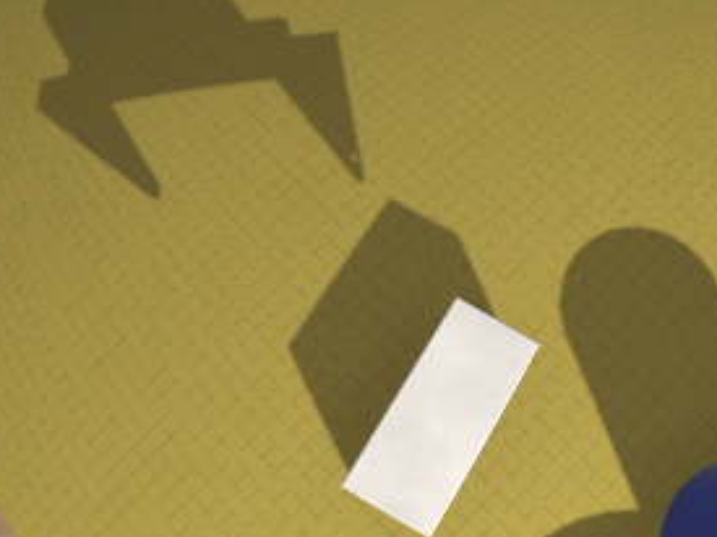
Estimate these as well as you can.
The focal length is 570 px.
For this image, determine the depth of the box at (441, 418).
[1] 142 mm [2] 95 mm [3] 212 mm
3

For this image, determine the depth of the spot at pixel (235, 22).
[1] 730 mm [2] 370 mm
2

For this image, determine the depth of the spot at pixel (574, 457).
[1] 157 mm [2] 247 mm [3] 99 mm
2

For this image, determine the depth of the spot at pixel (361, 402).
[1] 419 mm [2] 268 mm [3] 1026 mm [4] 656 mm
2

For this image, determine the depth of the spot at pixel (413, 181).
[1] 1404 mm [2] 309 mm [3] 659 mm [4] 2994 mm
2

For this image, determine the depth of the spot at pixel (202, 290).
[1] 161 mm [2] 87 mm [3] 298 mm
3

